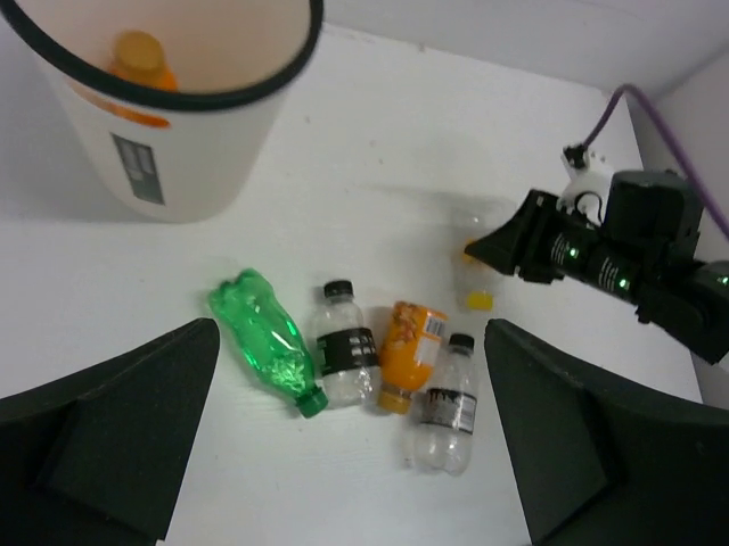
Q1. distance camera the surface at (222, 240)
A1. around 48.3 centimeters

Q2. distance camera the surface at (260, 145)
A2. around 37.8 centimeters

Q3. distance camera the surface at (360, 356)
A3. around 44.6 centimeters

